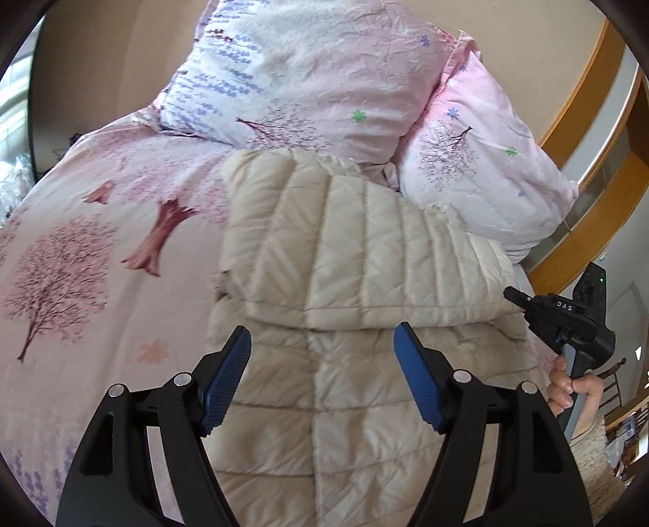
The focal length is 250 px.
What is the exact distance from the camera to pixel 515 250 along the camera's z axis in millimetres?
543

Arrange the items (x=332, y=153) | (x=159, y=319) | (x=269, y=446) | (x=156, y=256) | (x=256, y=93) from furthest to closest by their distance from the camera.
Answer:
1. (x=332, y=153)
2. (x=256, y=93)
3. (x=156, y=256)
4. (x=159, y=319)
5. (x=269, y=446)

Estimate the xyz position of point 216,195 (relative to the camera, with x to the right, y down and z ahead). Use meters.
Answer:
(-0.126, -0.081, 0.268)

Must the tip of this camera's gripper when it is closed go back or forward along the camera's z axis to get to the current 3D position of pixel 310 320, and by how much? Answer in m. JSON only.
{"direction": "forward", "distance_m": 0.054}

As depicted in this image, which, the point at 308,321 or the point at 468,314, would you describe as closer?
the point at 308,321

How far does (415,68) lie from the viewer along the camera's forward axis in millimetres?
304

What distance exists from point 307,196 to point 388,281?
110 mm

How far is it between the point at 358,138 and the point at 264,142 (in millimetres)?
144

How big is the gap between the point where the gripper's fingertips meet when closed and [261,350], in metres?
0.05

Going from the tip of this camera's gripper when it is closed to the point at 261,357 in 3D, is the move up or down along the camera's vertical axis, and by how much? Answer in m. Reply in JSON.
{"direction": "down", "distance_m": 0.024}

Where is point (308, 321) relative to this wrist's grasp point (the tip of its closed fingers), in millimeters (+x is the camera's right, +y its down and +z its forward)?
(-11, 8, 53)

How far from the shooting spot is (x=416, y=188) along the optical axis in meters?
0.45

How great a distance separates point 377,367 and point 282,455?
9.9 cm

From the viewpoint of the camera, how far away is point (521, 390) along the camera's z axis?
60mm

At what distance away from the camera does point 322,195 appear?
24.3 cm

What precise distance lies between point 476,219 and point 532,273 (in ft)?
5.10

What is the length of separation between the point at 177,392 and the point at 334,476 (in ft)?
0.39

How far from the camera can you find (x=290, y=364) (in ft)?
0.51

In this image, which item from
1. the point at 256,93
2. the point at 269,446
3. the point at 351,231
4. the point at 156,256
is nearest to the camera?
the point at 269,446

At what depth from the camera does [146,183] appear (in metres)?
0.23

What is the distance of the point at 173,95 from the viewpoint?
0.27 meters

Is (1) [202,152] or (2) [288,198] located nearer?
(2) [288,198]

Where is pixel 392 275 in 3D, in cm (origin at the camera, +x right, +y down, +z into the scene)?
(6.4, 1.0, 22.7)

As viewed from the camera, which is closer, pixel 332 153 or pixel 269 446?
pixel 269 446

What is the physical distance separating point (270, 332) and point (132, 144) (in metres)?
0.34

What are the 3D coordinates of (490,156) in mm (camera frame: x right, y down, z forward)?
(322, -209, 373)

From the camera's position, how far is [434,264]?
0.26m
